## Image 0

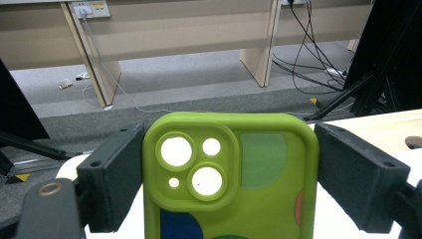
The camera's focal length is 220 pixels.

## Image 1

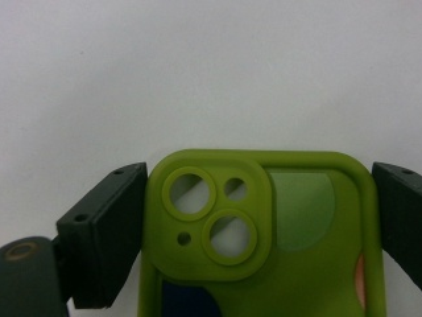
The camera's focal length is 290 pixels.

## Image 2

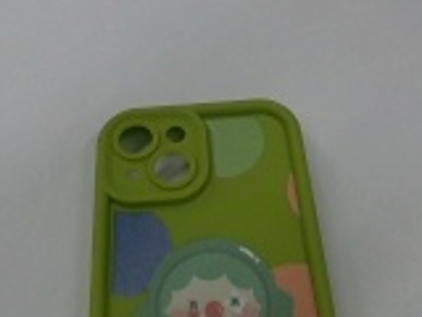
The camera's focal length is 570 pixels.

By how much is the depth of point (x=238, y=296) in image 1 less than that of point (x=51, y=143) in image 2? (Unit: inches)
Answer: 6 inches
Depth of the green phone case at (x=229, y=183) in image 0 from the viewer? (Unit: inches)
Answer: 3 inches
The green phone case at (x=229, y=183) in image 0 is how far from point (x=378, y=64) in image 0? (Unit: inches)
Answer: 56 inches
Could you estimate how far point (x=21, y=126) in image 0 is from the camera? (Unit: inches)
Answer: 43 inches
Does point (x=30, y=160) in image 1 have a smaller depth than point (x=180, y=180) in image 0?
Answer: No
